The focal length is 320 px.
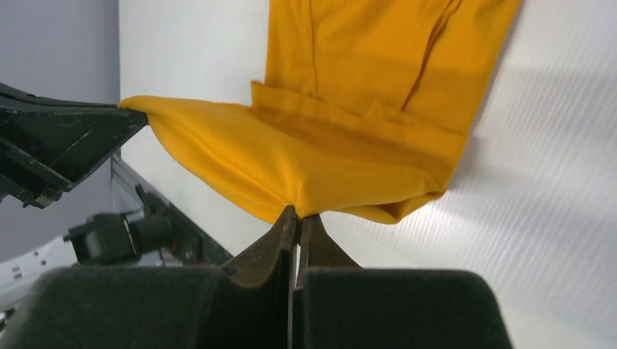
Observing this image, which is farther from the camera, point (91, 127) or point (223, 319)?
point (91, 127)

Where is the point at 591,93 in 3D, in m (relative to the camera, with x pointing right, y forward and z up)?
(0.168, 0.189, 0.048)

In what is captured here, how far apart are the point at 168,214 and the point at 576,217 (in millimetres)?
568

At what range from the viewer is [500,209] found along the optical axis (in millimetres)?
230

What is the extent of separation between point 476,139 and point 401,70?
3.14 inches

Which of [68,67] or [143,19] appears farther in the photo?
[68,67]

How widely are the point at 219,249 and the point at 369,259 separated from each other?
0.884 ft

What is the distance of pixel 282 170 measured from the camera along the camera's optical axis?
0.161 meters

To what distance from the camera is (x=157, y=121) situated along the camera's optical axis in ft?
0.832

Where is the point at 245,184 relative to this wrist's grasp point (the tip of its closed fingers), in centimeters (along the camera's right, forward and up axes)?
(-3.4, 3.3, 1.2)

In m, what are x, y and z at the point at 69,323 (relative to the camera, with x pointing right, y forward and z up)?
(-0.023, 0.030, -0.014)

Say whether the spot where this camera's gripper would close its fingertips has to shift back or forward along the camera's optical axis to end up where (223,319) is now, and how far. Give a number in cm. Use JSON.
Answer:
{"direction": "back", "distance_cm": 11.3}

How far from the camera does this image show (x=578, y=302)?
0.683ft

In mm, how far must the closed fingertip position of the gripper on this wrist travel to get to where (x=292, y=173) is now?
20

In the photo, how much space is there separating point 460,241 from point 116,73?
0.743 m

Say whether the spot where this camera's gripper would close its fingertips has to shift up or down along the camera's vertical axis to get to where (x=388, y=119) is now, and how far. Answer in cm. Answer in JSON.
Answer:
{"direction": "up", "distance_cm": 6.4}

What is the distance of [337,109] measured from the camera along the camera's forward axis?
0.296 meters

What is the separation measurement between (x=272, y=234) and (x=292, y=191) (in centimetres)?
4.4

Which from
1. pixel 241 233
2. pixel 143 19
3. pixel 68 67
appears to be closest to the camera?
pixel 241 233

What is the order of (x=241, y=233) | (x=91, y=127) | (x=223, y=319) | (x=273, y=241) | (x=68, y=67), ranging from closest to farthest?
(x=223, y=319), (x=273, y=241), (x=91, y=127), (x=241, y=233), (x=68, y=67)

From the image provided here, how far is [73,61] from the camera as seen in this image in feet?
2.023

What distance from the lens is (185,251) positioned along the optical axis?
0.541 metres

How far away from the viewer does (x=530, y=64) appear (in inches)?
8.10

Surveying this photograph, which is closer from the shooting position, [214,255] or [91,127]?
[91,127]

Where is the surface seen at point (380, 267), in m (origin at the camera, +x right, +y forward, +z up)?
(0.063, 0.303, -0.091)

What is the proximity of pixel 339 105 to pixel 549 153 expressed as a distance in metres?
0.169

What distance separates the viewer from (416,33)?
0.802 ft
